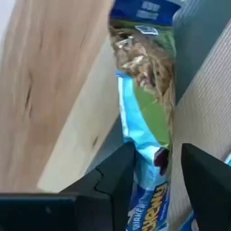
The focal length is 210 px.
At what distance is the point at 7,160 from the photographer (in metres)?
0.130

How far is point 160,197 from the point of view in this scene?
0.328 feet

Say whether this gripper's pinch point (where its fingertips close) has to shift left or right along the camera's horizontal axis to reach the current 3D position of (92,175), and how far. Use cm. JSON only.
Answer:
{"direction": "left", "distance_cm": 3.2}

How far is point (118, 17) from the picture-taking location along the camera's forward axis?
0.310 ft

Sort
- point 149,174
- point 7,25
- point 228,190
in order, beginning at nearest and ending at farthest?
point 228,190 < point 149,174 < point 7,25

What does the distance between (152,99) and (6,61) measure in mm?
83

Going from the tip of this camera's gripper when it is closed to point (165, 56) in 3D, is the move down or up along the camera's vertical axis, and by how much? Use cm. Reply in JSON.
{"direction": "up", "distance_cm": 4.8}

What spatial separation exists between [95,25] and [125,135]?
2.48 inches

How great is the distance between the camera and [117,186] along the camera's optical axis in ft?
0.208

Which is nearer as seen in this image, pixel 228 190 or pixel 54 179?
pixel 228 190

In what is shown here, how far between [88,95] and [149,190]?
0.203 ft

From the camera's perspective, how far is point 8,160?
0.428 ft

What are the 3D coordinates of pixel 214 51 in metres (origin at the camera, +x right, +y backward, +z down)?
(0.059, -0.117, -0.038)

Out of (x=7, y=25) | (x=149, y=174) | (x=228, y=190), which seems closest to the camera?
(x=228, y=190)

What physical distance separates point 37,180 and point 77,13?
10.0 centimetres

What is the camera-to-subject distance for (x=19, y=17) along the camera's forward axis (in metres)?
0.115

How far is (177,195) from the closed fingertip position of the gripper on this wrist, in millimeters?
48

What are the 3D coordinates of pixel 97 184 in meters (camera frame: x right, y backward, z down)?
(-0.005, -0.063, 0.021)

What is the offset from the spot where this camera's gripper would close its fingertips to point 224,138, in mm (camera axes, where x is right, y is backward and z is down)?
(47, -21, -5)

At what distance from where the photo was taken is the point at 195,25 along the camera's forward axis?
11.4cm

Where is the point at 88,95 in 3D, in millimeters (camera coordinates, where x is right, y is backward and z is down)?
(-15, -122, -12)

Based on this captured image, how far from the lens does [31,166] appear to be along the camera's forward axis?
13.1cm

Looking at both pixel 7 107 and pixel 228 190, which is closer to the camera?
pixel 228 190

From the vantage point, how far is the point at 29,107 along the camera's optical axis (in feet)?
0.407

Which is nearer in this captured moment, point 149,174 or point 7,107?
point 149,174
